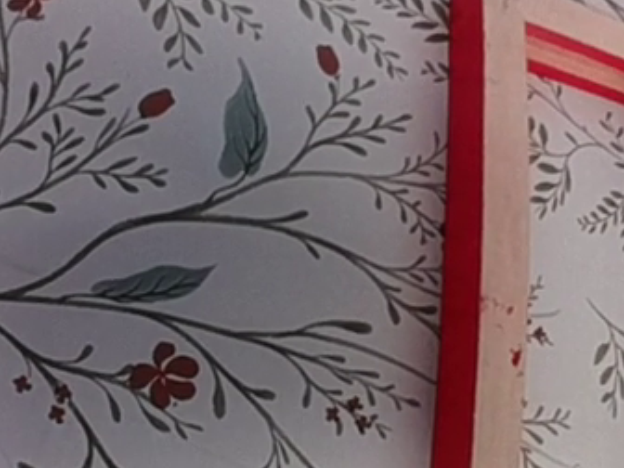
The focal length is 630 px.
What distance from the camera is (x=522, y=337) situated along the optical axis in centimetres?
15.5

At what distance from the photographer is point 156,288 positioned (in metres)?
0.150

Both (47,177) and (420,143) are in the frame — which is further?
(420,143)

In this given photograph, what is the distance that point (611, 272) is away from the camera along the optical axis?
0.636ft

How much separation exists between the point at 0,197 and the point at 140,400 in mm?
59

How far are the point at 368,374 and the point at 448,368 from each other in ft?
0.070

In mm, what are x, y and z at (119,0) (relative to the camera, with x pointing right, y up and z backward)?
(-53, 63, -160)

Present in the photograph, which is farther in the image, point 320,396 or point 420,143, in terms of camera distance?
point 420,143

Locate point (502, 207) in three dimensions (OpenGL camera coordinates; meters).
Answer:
(0.050, 0.007, -0.161)

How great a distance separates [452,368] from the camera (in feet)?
0.526

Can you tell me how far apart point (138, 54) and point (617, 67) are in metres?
0.153

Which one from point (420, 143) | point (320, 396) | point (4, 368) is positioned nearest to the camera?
point (4, 368)

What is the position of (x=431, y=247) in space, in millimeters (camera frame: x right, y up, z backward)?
(33, -4, -174)

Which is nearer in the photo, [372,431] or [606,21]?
[372,431]

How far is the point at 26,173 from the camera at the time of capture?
0.145 metres

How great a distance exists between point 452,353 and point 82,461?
0.320 feet

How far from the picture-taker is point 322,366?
15.8 centimetres

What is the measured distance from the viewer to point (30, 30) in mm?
151

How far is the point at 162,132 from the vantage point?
6.18 inches

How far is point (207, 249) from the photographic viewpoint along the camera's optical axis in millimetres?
155

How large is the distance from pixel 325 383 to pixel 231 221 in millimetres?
47

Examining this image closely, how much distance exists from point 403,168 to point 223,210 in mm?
53

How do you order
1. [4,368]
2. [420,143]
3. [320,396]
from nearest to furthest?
[4,368] → [320,396] → [420,143]
